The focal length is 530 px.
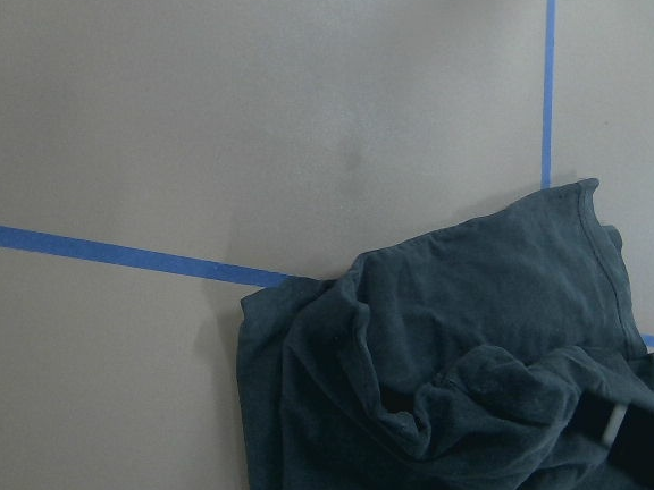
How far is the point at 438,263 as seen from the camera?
1.173 feet

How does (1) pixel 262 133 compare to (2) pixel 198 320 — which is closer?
(2) pixel 198 320

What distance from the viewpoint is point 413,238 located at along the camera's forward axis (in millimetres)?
356

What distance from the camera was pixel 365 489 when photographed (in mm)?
307

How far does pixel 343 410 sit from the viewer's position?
0.969 ft

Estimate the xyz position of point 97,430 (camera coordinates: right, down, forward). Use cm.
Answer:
(-11.4, 9.2, 25.9)

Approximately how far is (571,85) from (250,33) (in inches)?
11.33

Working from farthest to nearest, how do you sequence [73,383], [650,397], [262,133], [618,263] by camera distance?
[618,263], [650,397], [262,133], [73,383]

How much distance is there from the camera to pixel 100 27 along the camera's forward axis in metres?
0.282

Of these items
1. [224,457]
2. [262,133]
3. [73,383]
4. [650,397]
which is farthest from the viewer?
[650,397]

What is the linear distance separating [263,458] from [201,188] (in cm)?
15.4

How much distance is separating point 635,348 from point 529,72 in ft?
0.796

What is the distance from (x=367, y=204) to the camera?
1.137ft

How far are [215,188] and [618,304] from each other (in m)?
0.338

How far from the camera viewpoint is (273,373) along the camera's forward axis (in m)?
0.297

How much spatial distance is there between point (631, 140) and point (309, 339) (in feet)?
1.227

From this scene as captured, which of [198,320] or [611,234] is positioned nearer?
[198,320]

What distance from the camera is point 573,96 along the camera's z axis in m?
0.453

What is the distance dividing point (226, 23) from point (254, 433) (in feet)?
0.783

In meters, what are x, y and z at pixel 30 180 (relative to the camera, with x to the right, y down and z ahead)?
(-0.146, -0.032, 0.259)

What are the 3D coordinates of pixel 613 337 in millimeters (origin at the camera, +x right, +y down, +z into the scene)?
(231, 75, 426)

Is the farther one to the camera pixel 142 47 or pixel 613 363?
pixel 613 363

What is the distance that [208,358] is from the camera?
288mm
